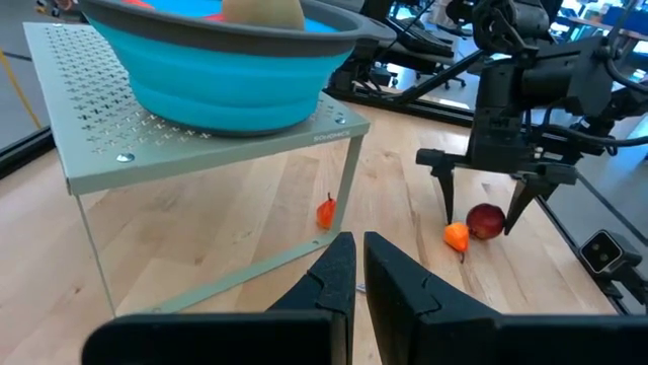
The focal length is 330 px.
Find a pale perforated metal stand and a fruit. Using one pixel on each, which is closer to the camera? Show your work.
Pale perforated metal stand: at (123, 147), depth: about 20.1 cm
Fruit: at (487, 218), depth: about 41.8 cm
Comparison: 20.1 < 41.8
Closer to the camera: pale perforated metal stand
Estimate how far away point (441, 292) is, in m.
0.065
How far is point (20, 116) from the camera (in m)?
2.012
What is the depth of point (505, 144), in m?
0.361
